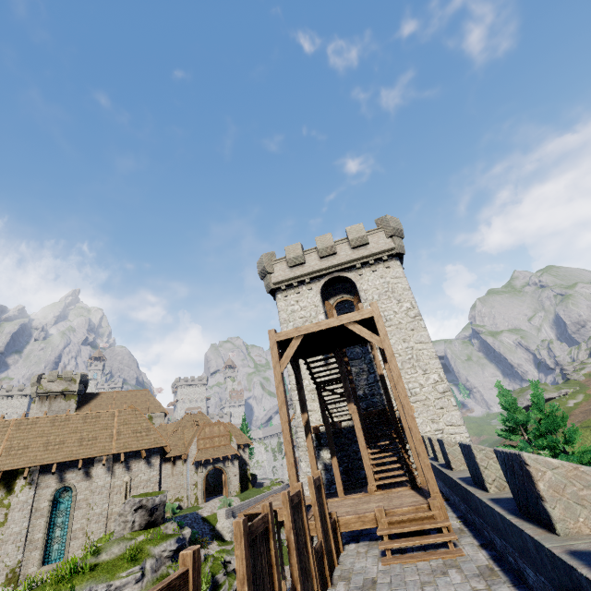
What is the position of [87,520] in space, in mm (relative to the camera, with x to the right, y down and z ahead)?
(-12971, 14006, 18406)

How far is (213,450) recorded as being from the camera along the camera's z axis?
3950 cm

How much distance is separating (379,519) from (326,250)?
1775 centimetres

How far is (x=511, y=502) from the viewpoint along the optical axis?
18.3 feet

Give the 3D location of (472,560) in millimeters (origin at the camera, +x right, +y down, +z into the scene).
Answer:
(3661, 5477, 6117)

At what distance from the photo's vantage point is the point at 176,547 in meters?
16.5

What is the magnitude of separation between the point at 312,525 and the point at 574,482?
22.2 ft

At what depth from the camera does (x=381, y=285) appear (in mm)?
21438

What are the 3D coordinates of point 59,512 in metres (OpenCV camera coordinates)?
(-14.53, 13.40, 18.20)

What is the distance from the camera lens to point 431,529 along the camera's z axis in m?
8.32

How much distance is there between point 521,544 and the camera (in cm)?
453

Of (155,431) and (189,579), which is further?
(155,431)

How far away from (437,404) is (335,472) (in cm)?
798

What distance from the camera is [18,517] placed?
55.7 ft

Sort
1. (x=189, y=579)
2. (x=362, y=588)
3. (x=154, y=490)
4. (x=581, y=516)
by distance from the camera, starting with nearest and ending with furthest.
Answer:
1. (x=189, y=579)
2. (x=581, y=516)
3. (x=362, y=588)
4. (x=154, y=490)

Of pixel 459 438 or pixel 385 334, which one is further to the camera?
pixel 459 438

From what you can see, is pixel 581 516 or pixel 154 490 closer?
pixel 581 516

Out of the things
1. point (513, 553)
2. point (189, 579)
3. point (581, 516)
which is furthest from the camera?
point (513, 553)

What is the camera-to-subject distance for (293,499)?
5.52 meters

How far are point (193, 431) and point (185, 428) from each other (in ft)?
19.8

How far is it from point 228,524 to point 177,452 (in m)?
15.4

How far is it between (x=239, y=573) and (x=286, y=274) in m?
20.6

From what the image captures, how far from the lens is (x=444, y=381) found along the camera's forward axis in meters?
18.0
